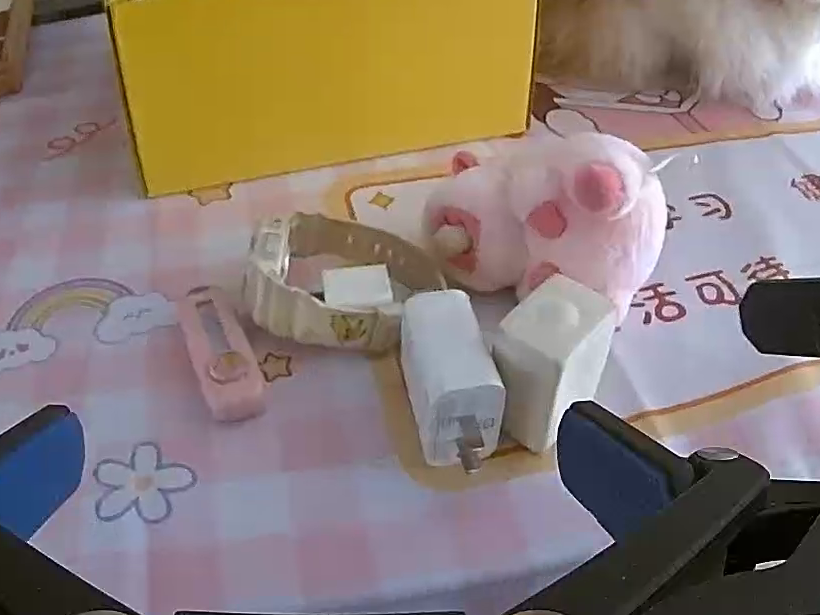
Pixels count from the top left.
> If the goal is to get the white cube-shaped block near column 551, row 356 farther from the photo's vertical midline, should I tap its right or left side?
Left
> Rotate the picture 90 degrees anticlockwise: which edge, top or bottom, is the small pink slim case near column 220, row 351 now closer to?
Bottom
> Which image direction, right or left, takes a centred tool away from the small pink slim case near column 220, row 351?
Right
